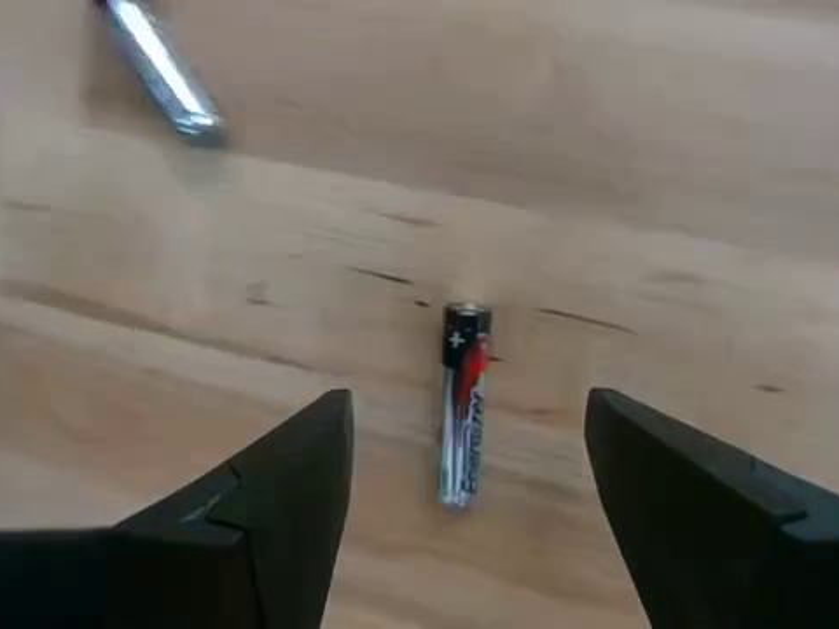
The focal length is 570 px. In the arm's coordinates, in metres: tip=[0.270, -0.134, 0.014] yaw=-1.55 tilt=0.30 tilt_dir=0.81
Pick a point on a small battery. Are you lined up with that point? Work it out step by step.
Small battery: at (467, 339)
Where the gripper would land: (495, 375)
Error right in the picture ≈ -0.006 m
Error up in the picture ≈ 0.009 m
Picture right, in the arm's axes = (cos(yaw), sin(yaw)) = (cos(-1.55), sin(-1.55)) = (0.021, -1.000)
Picture up, in the arm's axes = (-sin(yaw), cos(yaw)) = (1.000, 0.021)
Move = error right · picture right + error up · picture up = -0.006 · (0.021, -1.000) + 0.009 · (1.000, 0.021) = (0.009, 0.006) m
Target = tip + move = (0.270, -0.134) + (0.009, 0.006) = (0.279, -0.128) m
Distance to move = √(0.009² + 0.006²) = 0.011 m
Lined up (within 0.02 m)? 0.011 < 0.02, so yes
